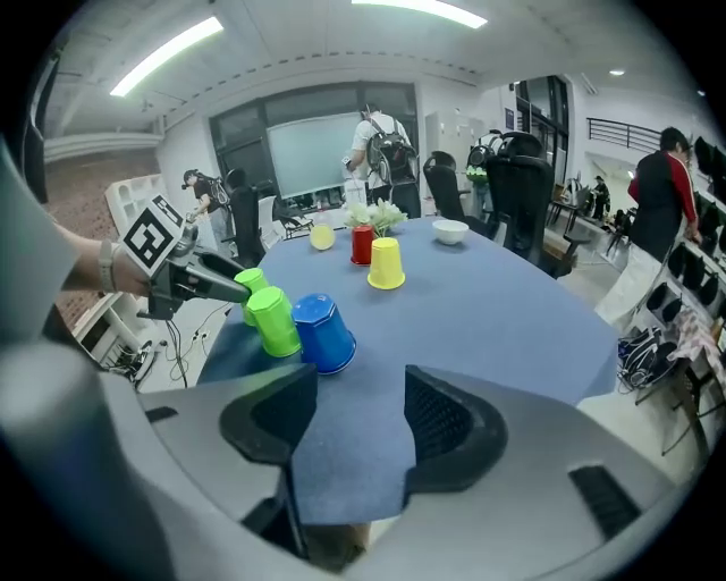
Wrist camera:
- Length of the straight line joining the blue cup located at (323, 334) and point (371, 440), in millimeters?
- 116 millimeters
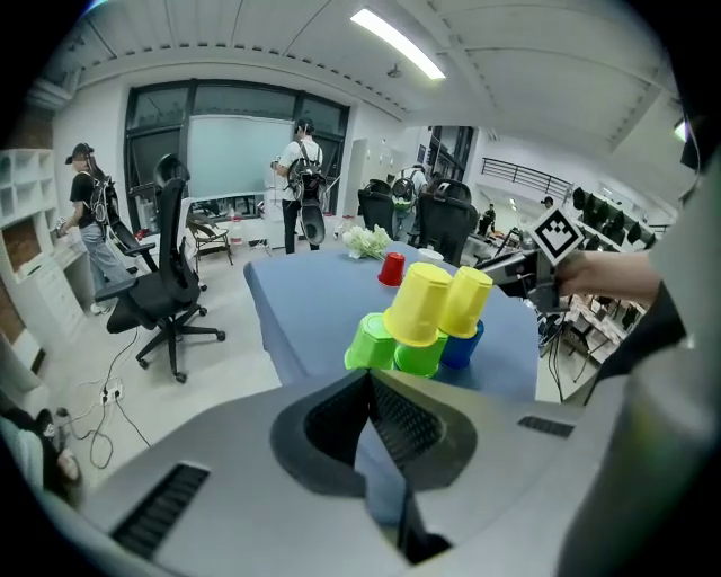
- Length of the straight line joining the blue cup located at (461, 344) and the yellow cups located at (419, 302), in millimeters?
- 135 millimeters
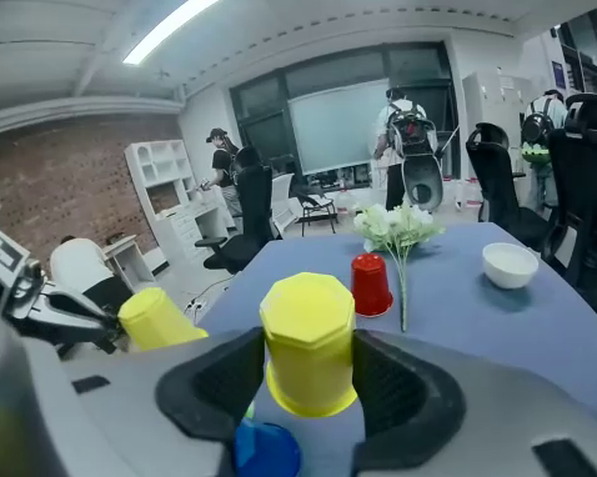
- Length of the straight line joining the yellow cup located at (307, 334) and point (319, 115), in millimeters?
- 3346 millimeters
